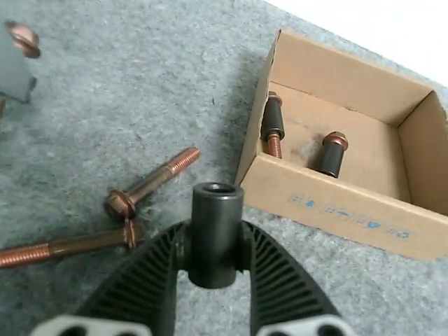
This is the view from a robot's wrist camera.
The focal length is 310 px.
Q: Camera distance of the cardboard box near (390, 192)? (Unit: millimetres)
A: 263mm
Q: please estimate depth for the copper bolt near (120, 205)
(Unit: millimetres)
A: 177mm
